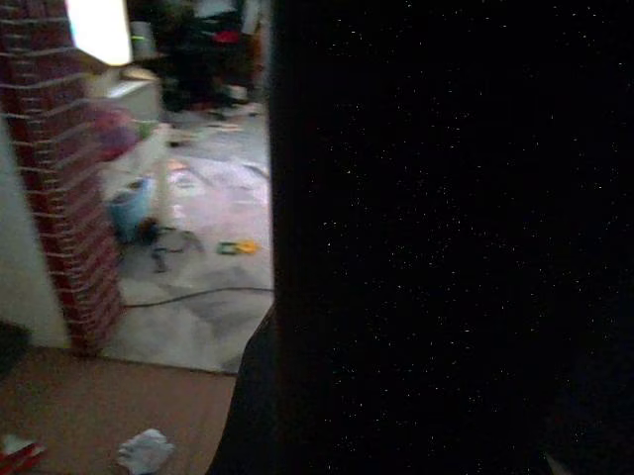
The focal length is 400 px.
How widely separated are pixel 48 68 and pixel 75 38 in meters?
0.11

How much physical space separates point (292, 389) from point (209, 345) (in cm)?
105.3

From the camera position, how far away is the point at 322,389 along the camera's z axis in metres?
0.06

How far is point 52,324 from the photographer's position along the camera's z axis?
0.94 m

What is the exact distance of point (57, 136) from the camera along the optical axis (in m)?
0.73

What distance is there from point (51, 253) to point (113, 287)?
215 mm

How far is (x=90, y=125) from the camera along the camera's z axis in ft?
2.73

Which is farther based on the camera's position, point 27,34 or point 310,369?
point 27,34

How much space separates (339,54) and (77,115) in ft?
2.96

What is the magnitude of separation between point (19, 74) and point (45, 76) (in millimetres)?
53

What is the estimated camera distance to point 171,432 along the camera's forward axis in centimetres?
84.1

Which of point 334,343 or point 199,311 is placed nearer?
point 334,343

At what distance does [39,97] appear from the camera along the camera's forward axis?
2.213 ft

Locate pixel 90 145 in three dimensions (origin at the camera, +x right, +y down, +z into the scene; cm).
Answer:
(-47.4, -18.1, 84.1)

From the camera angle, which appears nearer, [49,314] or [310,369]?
[310,369]

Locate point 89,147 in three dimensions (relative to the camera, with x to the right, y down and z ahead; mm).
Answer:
(-475, -177, 838)

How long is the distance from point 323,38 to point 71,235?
914mm

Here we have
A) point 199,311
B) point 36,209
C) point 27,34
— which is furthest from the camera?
point 199,311

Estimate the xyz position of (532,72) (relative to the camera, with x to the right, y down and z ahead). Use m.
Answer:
(0.025, -0.019, 0.047)

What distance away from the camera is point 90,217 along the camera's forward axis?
871 millimetres

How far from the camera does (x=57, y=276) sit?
85.0 centimetres

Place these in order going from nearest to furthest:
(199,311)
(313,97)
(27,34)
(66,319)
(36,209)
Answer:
1. (313,97)
2. (27,34)
3. (36,209)
4. (66,319)
5. (199,311)

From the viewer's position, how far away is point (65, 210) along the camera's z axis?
785 millimetres
